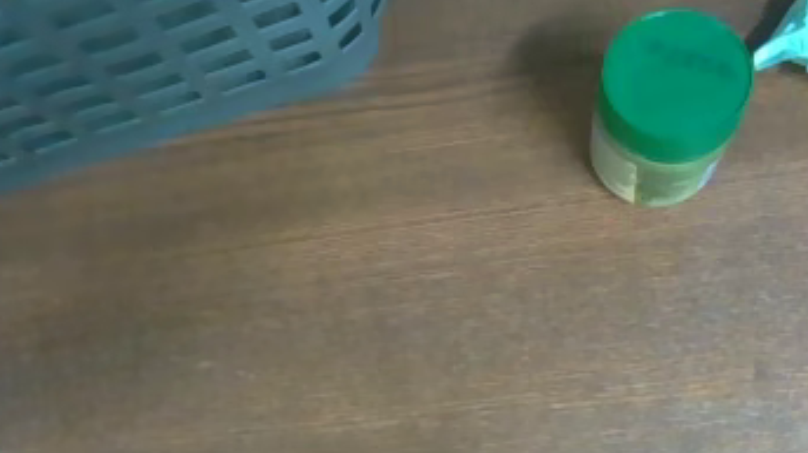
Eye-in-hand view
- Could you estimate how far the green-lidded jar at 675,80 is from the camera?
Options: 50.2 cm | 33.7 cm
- 33.7 cm
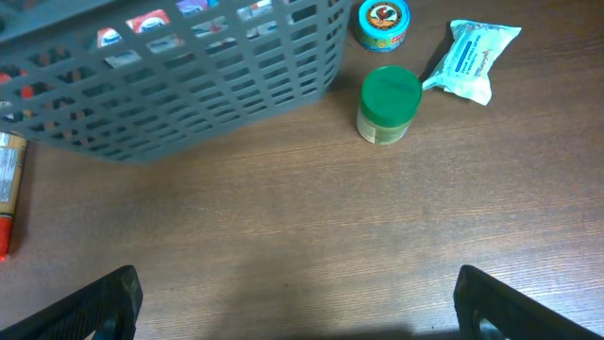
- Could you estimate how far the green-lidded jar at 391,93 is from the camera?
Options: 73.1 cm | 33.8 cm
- 33.8 cm
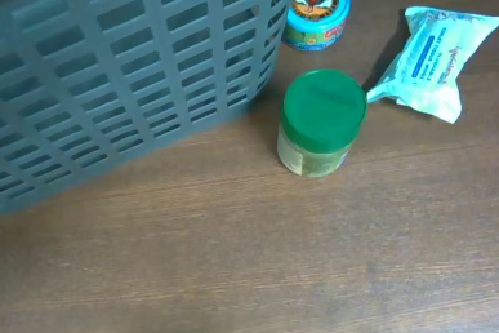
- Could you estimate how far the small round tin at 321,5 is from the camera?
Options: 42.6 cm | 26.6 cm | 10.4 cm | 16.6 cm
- 42.6 cm
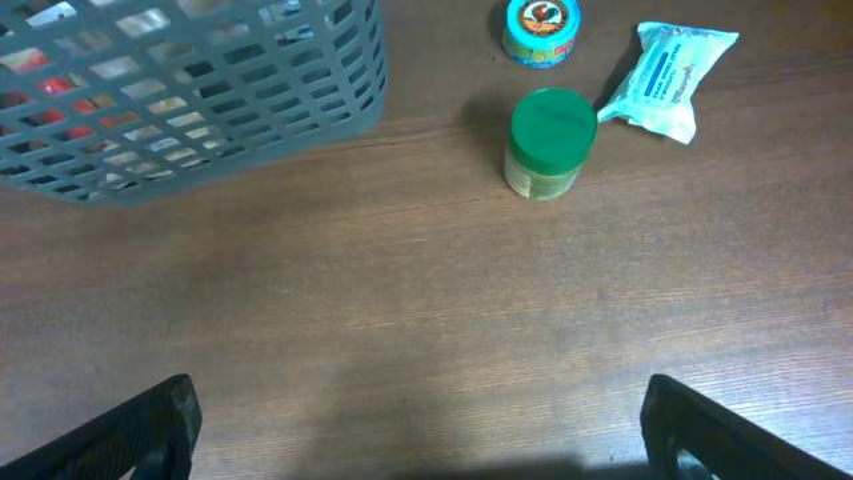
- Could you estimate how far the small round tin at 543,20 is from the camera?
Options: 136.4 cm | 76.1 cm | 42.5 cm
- 42.5 cm
